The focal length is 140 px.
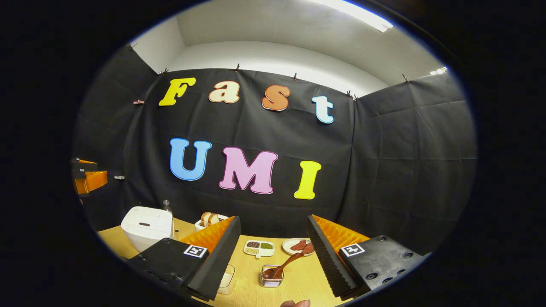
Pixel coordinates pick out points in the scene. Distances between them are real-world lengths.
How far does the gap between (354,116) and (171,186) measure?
1712mm

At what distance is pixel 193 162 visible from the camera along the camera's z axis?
81.9 cm

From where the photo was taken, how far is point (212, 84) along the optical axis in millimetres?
877

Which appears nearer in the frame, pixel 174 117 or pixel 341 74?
pixel 174 117

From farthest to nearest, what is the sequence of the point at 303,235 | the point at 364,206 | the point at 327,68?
the point at 327,68 > the point at 303,235 > the point at 364,206

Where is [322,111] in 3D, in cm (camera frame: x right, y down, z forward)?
(42.7, -44.6, 106.8)

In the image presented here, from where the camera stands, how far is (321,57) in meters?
1.43

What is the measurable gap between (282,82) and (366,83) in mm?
1628

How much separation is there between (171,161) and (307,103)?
1.19 m

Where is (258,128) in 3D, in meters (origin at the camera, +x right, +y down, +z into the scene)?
(-0.104, -0.226, 0.934)

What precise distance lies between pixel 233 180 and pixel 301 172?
46.6cm

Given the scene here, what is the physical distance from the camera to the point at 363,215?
0.72m

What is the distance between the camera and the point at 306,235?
869 mm

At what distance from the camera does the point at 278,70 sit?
3.696 ft

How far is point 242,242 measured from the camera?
0.62 metres

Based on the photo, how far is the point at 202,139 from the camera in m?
0.85

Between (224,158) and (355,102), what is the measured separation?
135.9 cm

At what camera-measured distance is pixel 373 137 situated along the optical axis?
856 mm

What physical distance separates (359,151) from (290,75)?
1.07 m

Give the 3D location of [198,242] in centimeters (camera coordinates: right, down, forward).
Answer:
(-6.1, 8.1, 7.8)

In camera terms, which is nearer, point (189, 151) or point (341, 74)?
point (189, 151)

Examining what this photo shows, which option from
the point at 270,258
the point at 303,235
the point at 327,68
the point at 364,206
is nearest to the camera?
the point at 270,258

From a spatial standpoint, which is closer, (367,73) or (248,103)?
(248,103)
